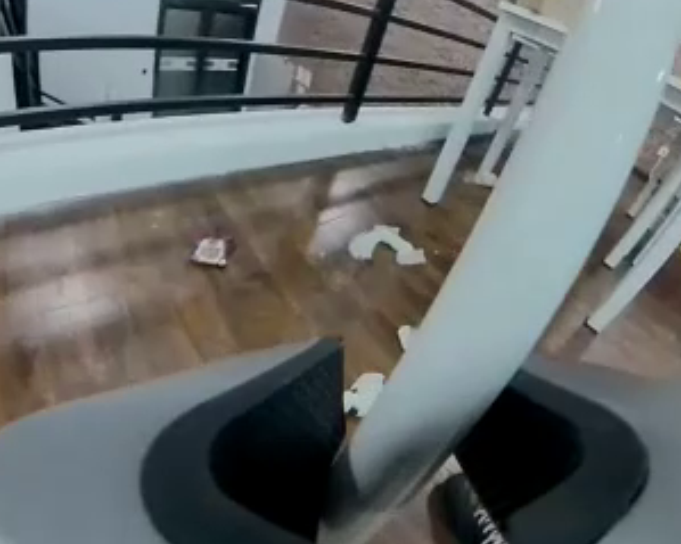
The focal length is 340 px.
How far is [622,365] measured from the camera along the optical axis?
3.003 feet

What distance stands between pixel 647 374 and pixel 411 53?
4.788 metres

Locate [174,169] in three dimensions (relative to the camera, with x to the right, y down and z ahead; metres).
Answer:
(-0.518, -0.290, 0.989)

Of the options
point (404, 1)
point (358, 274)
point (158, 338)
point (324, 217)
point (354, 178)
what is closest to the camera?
point (158, 338)

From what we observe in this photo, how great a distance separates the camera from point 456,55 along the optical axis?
3.693 meters

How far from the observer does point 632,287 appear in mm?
858

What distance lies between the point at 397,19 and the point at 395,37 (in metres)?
3.996

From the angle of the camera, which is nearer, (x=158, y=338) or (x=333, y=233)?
(x=158, y=338)

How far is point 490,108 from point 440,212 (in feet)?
5.062

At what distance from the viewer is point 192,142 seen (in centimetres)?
98.9

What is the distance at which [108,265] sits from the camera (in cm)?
75.7

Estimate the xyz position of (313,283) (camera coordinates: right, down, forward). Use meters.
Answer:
(-0.069, 0.030, 0.895)

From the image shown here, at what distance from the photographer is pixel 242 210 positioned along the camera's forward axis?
1.013 metres

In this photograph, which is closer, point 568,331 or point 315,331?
point 315,331

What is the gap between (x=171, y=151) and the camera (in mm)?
953

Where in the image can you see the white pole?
(568, 126)

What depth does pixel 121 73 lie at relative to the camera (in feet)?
15.714

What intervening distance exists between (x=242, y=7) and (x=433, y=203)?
6.747 m
